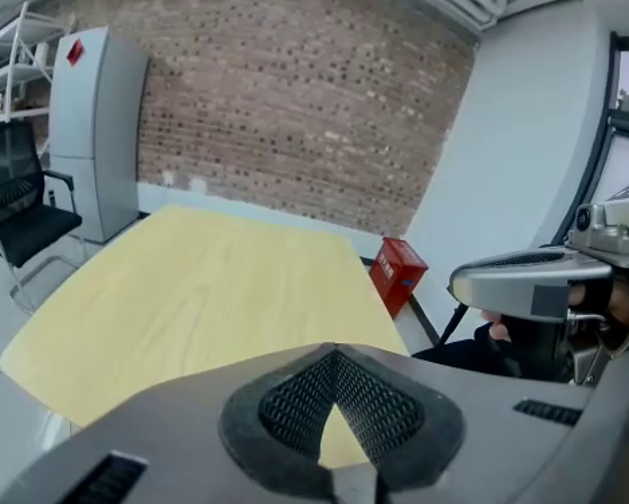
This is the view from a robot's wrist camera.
I need to know which is nearer the camera, the surface at x=499, y=138 or the surface at x=373, y=208.
the surface at x=499, y=138

I need to know which is nearer the camera, the surface at x=364, y=111 or the surface at x=378, y=213.
the surface at x=364, y=111

I need to know which is nearer the camera, the surface at x=421, y=181 or the surface at x=189, y=353.
the surface at x=189, y=353

From this vantage point, how far off is the surface at x=494, y=98?
3.0 feet

